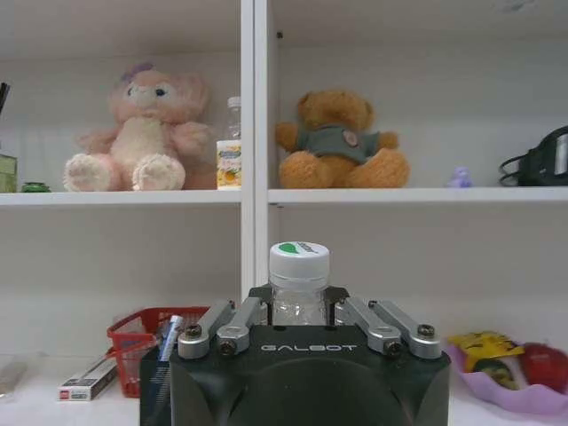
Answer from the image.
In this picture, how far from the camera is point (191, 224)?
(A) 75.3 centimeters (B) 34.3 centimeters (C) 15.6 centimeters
A
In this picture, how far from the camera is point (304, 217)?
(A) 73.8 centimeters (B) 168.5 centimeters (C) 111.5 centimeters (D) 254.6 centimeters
A
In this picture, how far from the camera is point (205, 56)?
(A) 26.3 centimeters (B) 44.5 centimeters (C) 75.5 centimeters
C
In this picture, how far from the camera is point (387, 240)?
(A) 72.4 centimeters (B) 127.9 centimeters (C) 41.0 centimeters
A
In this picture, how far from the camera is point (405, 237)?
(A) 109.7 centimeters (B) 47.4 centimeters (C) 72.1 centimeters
C
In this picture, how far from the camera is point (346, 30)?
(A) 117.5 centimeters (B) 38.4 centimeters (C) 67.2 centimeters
C
